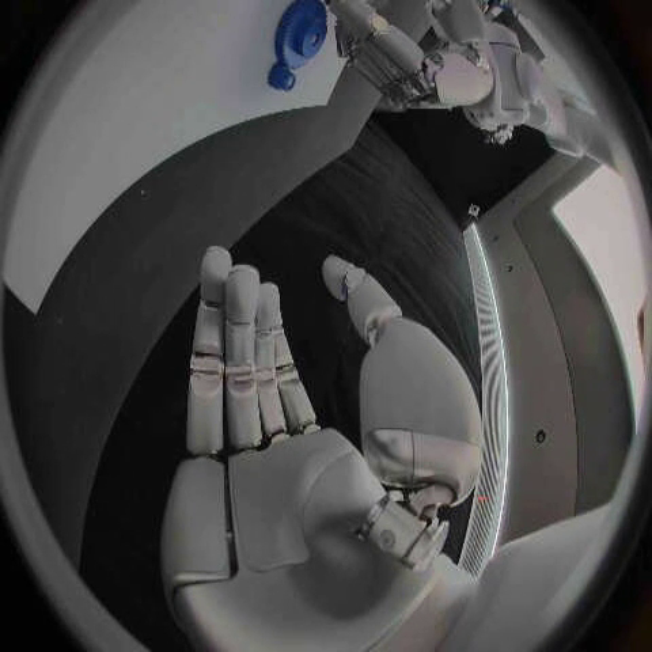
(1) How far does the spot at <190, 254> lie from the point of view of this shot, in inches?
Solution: 7.0 in
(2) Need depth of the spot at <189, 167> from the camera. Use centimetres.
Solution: 10.2 cm
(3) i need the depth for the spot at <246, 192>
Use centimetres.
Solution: 21.4 cm
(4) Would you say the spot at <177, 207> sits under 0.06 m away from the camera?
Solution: no
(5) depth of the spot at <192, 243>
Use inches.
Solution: 6.6 in
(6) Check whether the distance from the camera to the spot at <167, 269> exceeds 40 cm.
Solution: no
